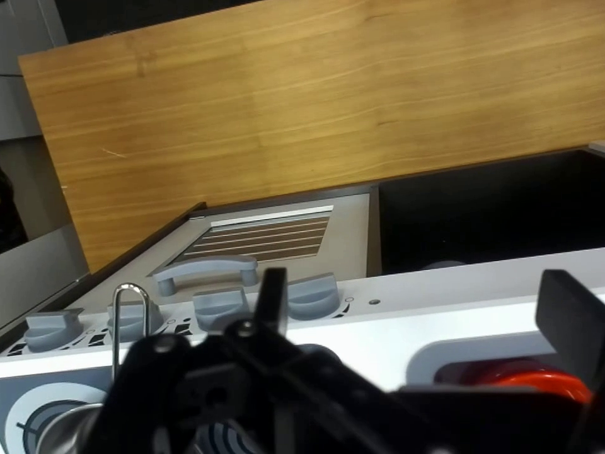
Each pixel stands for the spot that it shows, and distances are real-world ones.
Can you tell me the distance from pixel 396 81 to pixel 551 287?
0.597m

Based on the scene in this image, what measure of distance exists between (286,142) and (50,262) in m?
0.542

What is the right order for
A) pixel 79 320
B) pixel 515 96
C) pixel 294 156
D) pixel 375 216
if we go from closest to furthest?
pixel 79 320 → pixel 375 216 → pixel 515 96 → pixel 294 156

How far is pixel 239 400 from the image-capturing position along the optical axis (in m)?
0.117

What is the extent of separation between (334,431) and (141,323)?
27.9 centimetres

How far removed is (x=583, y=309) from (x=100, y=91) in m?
0.809

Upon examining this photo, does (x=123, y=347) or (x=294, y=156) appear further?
(x=294, y=156)

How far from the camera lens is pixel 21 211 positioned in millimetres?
1109

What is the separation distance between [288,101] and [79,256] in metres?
0.587

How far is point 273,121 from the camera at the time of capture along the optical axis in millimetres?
742

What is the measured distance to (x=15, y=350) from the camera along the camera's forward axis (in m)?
0.358

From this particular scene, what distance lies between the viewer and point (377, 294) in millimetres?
323

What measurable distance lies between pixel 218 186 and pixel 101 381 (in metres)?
0.511

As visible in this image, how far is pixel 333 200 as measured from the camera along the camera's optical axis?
2.201 ft

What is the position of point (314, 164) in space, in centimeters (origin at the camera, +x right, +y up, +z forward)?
(2.0, 10.1, 75.1)

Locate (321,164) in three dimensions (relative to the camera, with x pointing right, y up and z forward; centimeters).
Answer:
(3.1, 10.2, 74.8)

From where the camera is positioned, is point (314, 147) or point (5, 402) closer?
point (5, 402)

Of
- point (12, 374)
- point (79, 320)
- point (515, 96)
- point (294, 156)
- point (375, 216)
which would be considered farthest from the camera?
point (294, 156)

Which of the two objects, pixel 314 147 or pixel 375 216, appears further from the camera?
pixel 314 147

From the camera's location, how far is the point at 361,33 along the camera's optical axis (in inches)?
26.76

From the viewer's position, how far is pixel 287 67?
714 millimetres

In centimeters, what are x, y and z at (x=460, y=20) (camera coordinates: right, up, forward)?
(22.6, 29.5, 65.0)

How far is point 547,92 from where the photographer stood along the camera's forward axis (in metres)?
0.656
